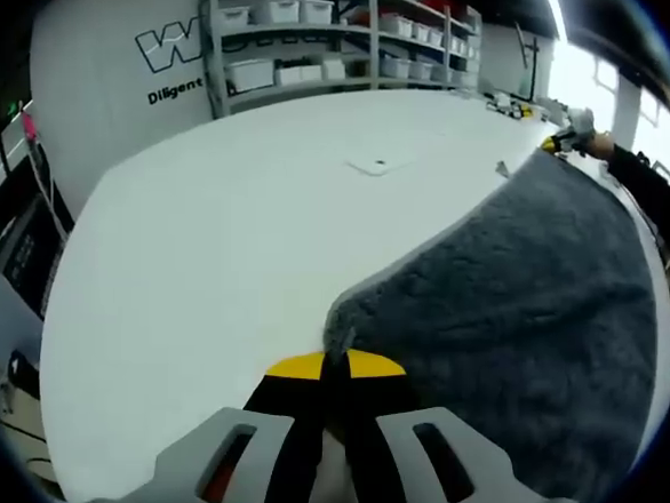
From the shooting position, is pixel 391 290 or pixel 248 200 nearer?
pixel 391 290

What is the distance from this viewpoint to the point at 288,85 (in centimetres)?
174.5

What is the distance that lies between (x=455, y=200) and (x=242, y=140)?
0.391 m

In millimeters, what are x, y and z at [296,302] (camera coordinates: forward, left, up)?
(156, 25, -33)

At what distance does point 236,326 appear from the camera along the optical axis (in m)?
0.142

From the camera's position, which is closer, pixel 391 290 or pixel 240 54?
pixel 391 290

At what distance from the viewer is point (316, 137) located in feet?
1.269

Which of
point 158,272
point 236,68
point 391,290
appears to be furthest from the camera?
point 236,68

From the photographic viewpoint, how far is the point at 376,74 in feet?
6.412

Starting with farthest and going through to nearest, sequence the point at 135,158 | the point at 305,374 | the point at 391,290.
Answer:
the point at 135,158 → the point at 391,290 → the point at 305,374

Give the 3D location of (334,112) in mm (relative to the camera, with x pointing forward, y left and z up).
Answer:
(533, 0, 343)

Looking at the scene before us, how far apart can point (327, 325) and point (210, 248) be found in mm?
127

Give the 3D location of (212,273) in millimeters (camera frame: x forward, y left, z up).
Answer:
(174, 97, -18)

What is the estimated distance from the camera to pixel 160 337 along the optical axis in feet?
0.430

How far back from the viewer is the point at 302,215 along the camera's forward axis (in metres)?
0.223

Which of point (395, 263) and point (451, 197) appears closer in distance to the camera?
point (395, 263)

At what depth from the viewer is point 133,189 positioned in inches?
12.30

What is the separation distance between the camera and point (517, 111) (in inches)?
27.49

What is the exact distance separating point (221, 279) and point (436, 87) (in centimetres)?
406.6

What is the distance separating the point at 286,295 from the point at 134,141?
2411mm

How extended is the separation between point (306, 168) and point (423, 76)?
334.9 centimetres

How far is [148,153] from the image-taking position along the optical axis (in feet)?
1.536

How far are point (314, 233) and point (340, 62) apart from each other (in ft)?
8.514
